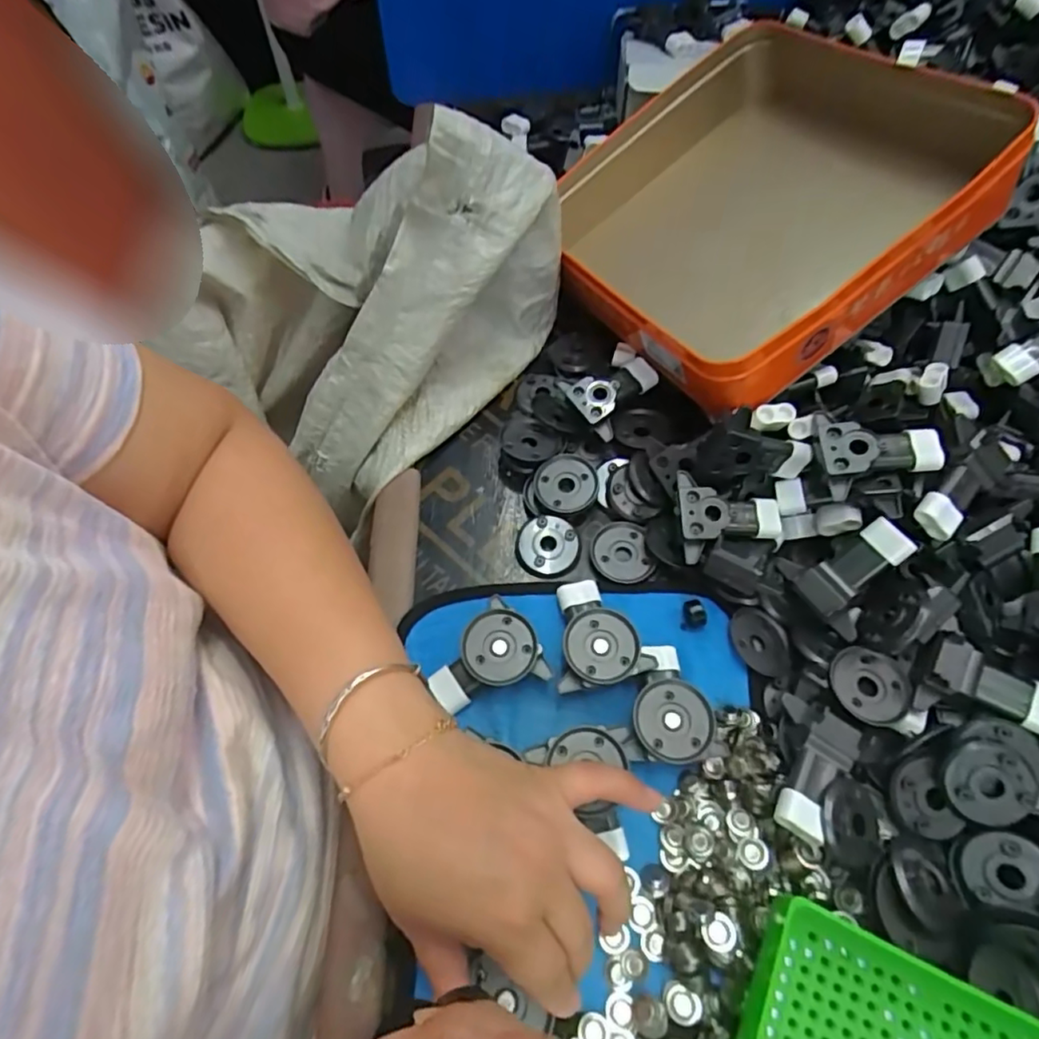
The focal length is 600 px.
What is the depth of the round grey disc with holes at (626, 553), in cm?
39.3
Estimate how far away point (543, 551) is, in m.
0.387
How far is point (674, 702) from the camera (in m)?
0.321
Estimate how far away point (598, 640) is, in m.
0.343
